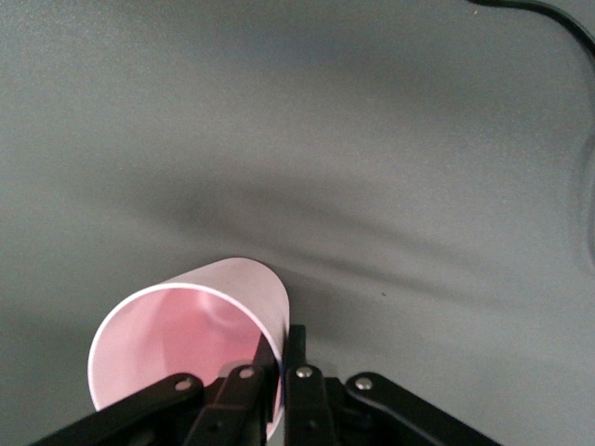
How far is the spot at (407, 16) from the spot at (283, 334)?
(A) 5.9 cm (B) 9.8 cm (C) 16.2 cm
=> C
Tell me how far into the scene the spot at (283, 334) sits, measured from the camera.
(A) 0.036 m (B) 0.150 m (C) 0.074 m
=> B
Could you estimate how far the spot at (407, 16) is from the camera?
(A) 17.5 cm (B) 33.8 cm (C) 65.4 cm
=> A
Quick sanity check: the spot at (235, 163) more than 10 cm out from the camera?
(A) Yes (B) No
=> A
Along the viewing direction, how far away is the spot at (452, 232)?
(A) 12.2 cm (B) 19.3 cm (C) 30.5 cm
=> B
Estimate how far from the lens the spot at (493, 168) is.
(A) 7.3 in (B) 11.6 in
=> A
